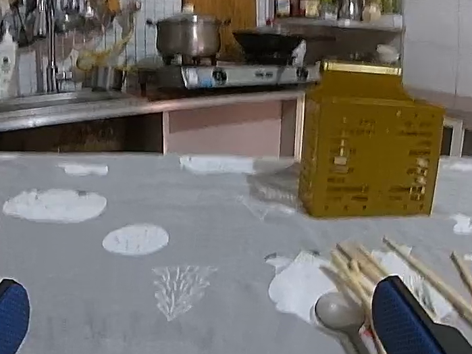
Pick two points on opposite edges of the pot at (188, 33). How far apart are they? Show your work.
Actual size ≈ 23.3 cm
Edges: (157, 33), (219, 32)
Apparent size = √((219 − 157)² + (33 − 32)²) = 62 px
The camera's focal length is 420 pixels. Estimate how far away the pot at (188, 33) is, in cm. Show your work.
Depth = focal length × actual size ÷ apparent size = 420 × 23.3 ÷ 62 = 157.8 cm
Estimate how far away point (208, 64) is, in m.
1.556
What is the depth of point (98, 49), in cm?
165.0
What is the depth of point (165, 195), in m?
0.495
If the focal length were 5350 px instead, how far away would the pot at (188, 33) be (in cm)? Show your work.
Depth = focal length × actual size ÷ apparent size = 5350 × 23.3 ÷ 62 = 2010.6 cm
